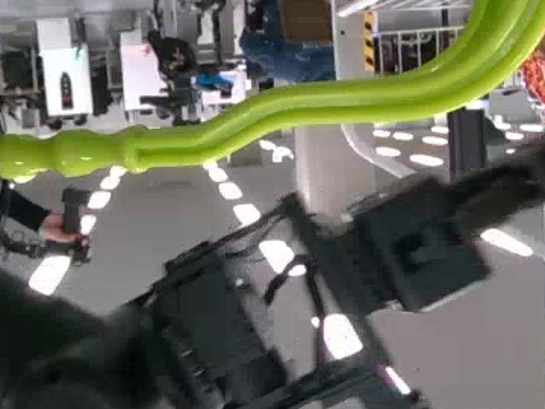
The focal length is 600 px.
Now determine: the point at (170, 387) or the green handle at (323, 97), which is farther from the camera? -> the point at (170, 387)
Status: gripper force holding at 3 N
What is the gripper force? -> The gripper force is 3 N.
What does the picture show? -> An upside-down view of an indoor workspace with desks and ceiling lights, with a glossy green curved bar and dark machinery close to the camera.
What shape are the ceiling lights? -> The ceiling lights look like elongated, rounded strips.
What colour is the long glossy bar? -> The bar is bright yellow-green.
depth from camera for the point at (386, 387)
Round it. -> around 29 centimeters
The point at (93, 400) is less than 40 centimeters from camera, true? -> yep
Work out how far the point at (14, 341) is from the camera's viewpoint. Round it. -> around 32 centimeters
